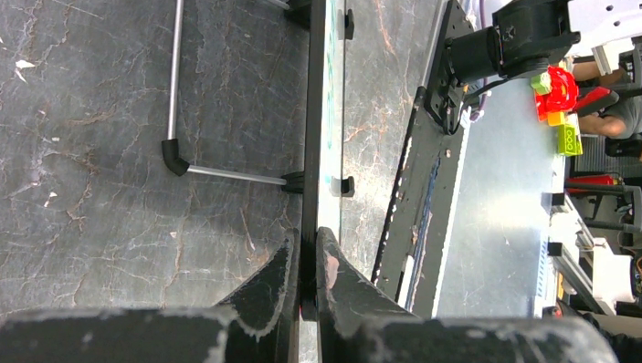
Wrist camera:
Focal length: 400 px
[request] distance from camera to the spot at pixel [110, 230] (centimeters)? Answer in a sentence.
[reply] The z-distance from the camera to the spot at pixel [110, 230] is 23.4 cm.
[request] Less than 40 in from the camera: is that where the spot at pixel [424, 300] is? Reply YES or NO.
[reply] YES
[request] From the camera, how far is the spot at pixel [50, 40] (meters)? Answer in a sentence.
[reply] Along the camera's viewing axis, the spot at pixel [50, 40] is 0.221 m out.
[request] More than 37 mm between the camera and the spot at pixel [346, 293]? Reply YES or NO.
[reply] YES
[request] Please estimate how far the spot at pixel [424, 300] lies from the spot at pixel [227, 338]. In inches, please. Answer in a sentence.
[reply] Measured in 3D, the distance from the spot at pixel [424, 300] to the spot at pixel [227, 338] is 18.1 in.
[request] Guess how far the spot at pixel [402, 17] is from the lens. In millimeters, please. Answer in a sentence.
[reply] The camera sees the spot at pixel [402, 17] at a depth of 489 mm.
